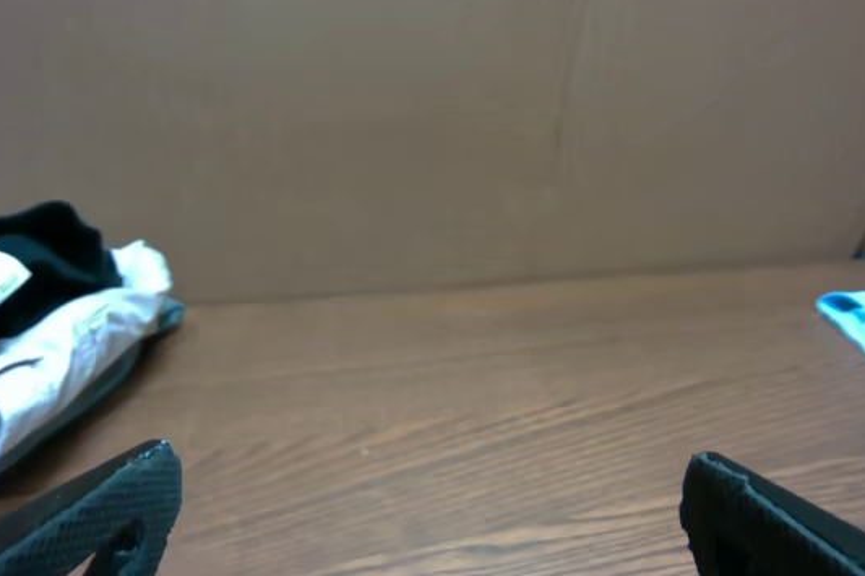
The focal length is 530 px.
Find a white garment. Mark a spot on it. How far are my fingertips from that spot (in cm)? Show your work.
Where the fingertips would meet: at (430, 472), depth ≈ 9.5 cm
White garment: at (34, 370), depth ≈ 30.9 cm
Forward = object depth - fingertip depth = 30.9 - 9.5 = 21.4 cm
Right of the fingertips ≈ -23.7 cm
Down from the fingertips ≈ 1.6 cm
Distance = sqrt(forward^2 + right^2 + down^2) = sqrt(21.4^2 + (-23.7)^2 + 1.6^2) = 32.0 cm
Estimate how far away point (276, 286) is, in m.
0.621
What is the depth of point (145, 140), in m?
0.510
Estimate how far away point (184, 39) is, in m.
0.480
